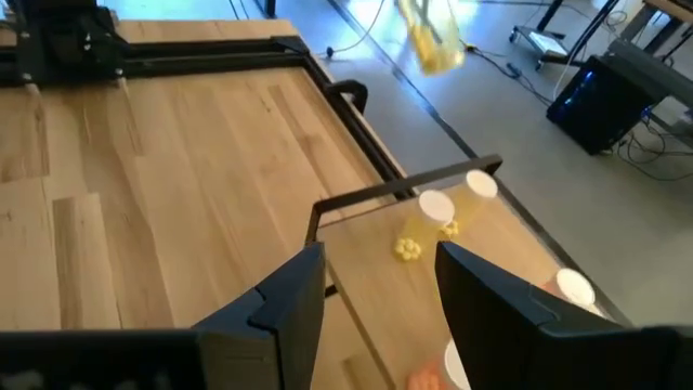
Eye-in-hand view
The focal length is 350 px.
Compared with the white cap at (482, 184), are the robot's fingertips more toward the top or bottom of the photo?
The robot's fingertips are closer to the bottom edge than the white cap at (482, 184).
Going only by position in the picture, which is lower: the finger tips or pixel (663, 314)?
In the picture, pixel (663, 314) appears lower than the finger tips.
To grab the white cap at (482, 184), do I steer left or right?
My answer: right.
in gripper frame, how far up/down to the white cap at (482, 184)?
Go 3.2 cm down.
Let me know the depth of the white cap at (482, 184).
It's 26.9 cm away.
